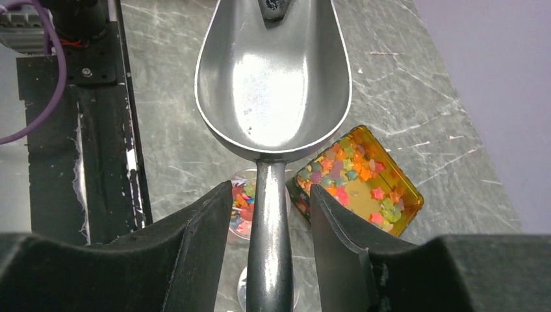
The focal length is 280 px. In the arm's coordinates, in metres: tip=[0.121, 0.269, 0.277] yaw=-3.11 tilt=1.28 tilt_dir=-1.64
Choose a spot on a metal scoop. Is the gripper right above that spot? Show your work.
Metal scoop: at (274, 81)
Going straight down, the gripper lands at: (269, 190)
Error right in the image ≈ 0.002 m
Error up in the image ≈ 0.070 m
Image right, in the arm's axes = (cos(yaw), sin(yaw)) = (cos(-3.11), sin(-3.11)) = (-1.000, -0.032)
Image up, in the arm's axes = (-sin(yaw), cos(yaw)) = (0.032, -1.000)
Move = error right * image right + error up * image up = 0.002 * (-1.000, -0.032) + 0.070 * (0.032, -1.000) = (0.000, -0.070) m
Goal = tip + move = (0.121, 0.269) + (0.000, -0.070) = (0.121, 0.199) m
Length of the move = sqrt(0.000^2 + (-0.070)^2) = 0.070 m
Lined up (within 0.02 m)? 0.070 >= 0.02, so no
